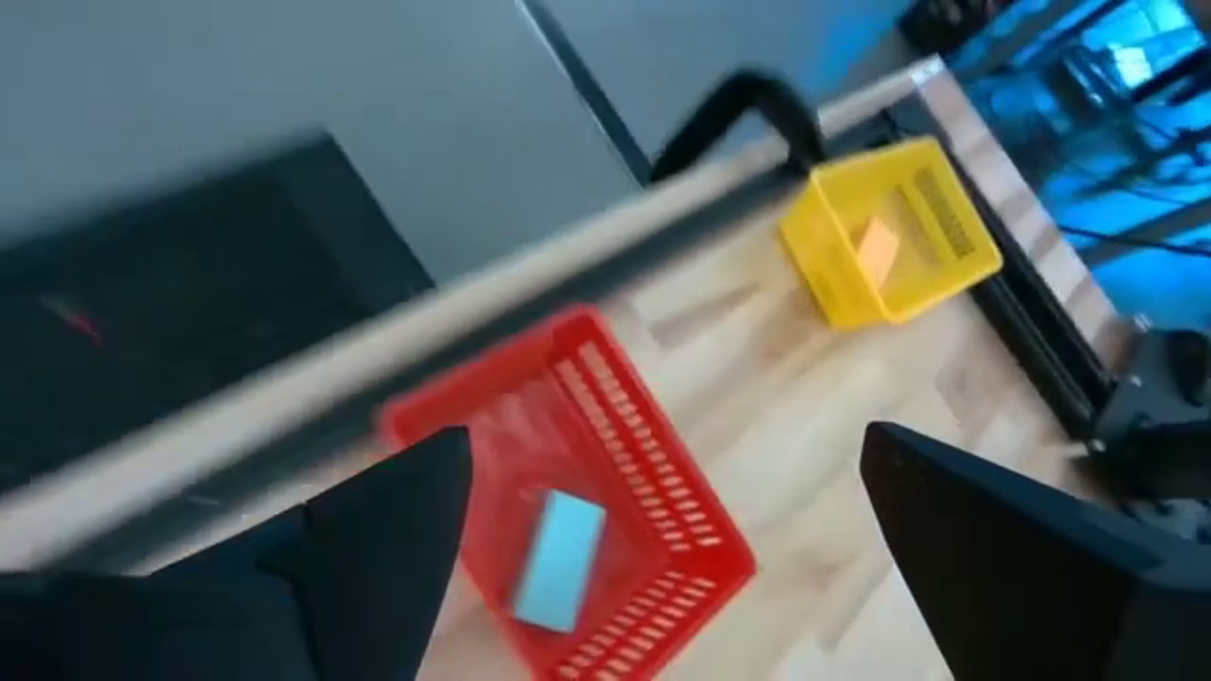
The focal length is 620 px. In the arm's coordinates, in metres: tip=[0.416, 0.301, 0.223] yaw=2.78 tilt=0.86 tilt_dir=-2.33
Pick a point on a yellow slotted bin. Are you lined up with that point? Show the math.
Yellow slotted bin: pixel (892, 241)
Spot straight below the gripper: (448, 560)
Gap right in the image ≈ 0.294 m
Gap up in the image ≈ 0.232 m
Image right, in the arm's axes = (cos(yaw), sin(yaw)) = (cos(2.78), sin(2.78)) = (-0.935, 0.354)
Image up, in the arm's axes = (-sin(yaw), cos(yaw)) = (-0.354, -0.935)
Move = gap right × image right + gap up × image up = 0.294 × (-0.935, 0.354) + 0.232 × (-0.354, -0.935) = (-0.357, -0.113) m
Target = tip + move = (0.416, 0.301) + (-0.357, -0.113) = (0.059, 0.188) m
Length of the move = √((-0.357)² + (-0.113)²) = 0.374 m
Lined up (within 0.02 m)? 0.374 ≥ 0.02, so no
